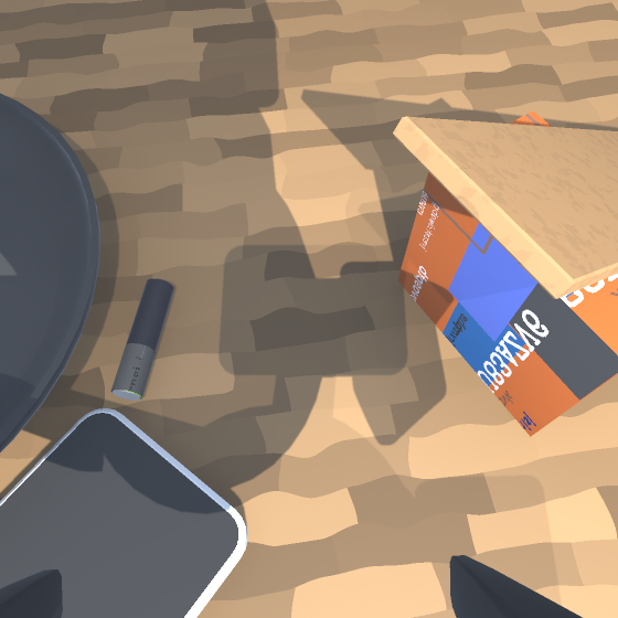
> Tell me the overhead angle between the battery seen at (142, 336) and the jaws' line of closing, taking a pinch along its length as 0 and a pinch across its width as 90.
Approximately 80°.
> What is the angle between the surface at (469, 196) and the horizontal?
Approximately 60°.
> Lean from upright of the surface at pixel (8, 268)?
Approximately 90°.
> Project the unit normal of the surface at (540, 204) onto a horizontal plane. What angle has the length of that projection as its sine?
Approximately 30°.
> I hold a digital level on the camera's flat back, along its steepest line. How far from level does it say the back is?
Approximately 28°.
